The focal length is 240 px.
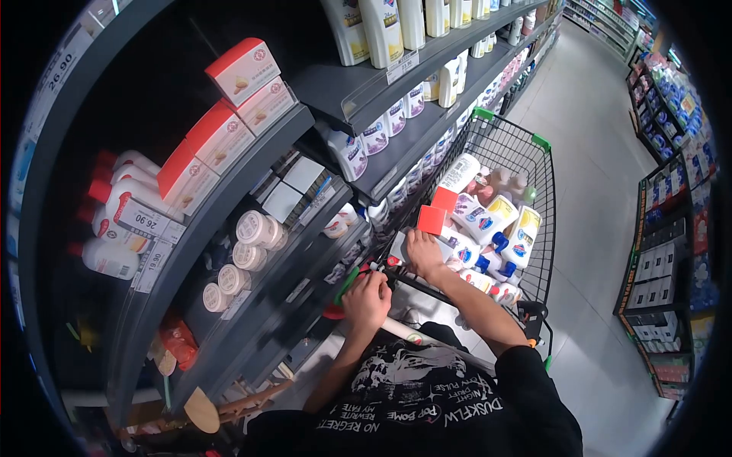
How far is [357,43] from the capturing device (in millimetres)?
373

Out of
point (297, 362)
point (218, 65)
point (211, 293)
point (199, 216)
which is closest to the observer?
point (218, 65)

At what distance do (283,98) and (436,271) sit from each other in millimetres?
420

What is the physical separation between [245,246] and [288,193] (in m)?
0.15

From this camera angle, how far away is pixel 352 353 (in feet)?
1.26

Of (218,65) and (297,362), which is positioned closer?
(218,65)

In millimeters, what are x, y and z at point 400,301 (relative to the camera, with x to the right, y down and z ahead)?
(202, 417, 1347)

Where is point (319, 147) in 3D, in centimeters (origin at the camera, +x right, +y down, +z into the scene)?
(-16.1, -28.4, 74.3)

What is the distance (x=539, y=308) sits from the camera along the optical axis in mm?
438

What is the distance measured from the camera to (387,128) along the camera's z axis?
670mm

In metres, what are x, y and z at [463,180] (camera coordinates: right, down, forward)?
(0.313, -0.165, 0.705)

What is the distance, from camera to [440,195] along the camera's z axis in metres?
0.66

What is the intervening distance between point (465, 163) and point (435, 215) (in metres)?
0.26

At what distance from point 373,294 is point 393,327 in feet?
0.27

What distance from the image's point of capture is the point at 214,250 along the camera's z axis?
1.474ft

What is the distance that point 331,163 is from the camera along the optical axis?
2.408ft

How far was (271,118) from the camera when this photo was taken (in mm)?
259

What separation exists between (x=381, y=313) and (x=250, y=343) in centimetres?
51.2

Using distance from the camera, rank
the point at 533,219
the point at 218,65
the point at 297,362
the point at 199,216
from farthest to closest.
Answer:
1. the point at 297,362
2. the point at 533,219
3. the point at 199,216
4. the point at 218,65

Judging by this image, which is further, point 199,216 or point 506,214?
point 506,214

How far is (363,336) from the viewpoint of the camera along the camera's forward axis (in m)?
0.39

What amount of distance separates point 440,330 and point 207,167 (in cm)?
60.9

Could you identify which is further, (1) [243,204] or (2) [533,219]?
(2) [533,219]
